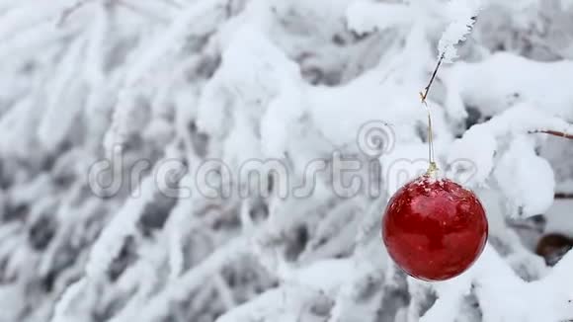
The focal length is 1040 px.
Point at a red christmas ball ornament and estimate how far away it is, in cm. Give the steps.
Pixel: (434, 228)
Endpoints: (386, 206), (482, 250)
Size in pixels = sqrt((482 - 386)^2 + (250 - 206)^2) = 106 px
Real size ≈ 6.0 cm
Distance = focal length * real size / size in pixels = 1040 * 6.0 / 106 = 58.9 cm
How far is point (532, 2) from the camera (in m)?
0.799
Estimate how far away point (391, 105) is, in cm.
79.5
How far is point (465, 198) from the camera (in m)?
0.593
